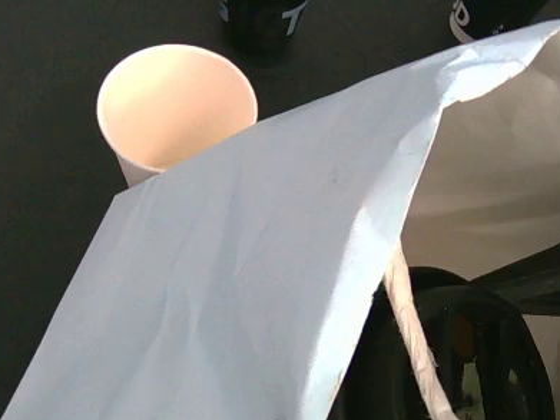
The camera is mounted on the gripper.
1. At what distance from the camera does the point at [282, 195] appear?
6 in.
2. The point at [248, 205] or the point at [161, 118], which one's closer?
The point at [248, 205].
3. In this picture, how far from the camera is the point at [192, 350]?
6 in.
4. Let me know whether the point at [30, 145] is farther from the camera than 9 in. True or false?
True.
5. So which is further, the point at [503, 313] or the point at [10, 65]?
The point at [10, 65].
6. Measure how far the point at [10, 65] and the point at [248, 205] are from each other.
14 in.
